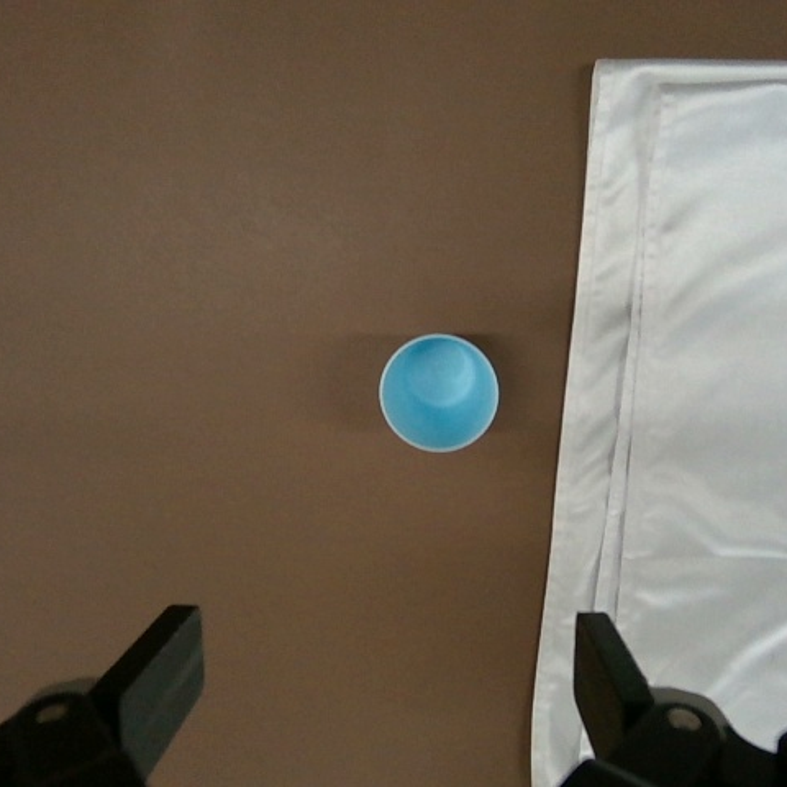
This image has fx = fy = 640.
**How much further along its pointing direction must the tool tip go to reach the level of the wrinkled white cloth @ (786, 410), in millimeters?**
It's 327 mm.

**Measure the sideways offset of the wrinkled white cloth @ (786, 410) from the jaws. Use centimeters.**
28.5 cm right, approximately.

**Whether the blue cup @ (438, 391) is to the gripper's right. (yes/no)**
yes

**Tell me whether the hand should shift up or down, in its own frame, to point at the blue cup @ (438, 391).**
Move up.

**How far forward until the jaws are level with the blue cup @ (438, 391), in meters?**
Roughly 0.325 m.

